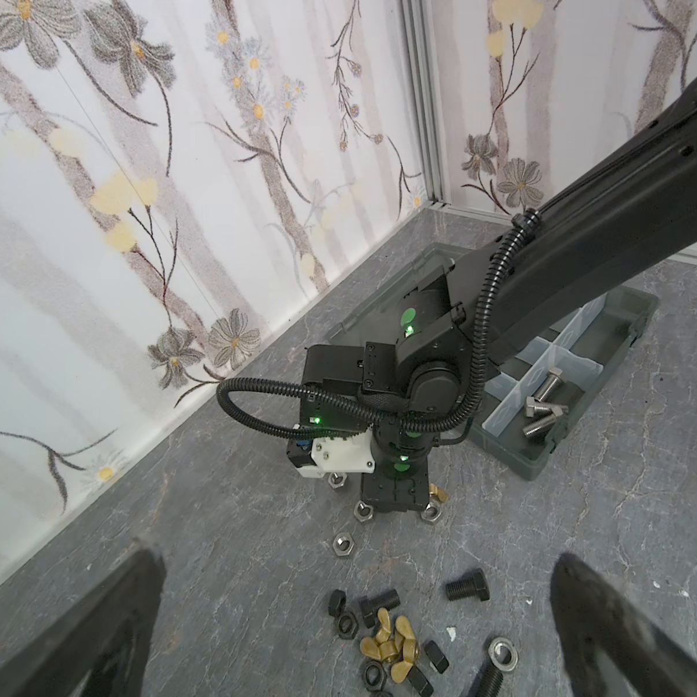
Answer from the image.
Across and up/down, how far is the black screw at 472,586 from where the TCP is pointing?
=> Right 11.7 centimeters / down 28.4 centimeters
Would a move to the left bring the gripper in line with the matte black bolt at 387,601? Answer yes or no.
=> No
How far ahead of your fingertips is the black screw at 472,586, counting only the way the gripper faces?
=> About 17.8 centimeters
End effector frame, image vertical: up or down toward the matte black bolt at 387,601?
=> Down
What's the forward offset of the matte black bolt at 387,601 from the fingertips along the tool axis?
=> About 17.8 centimeters
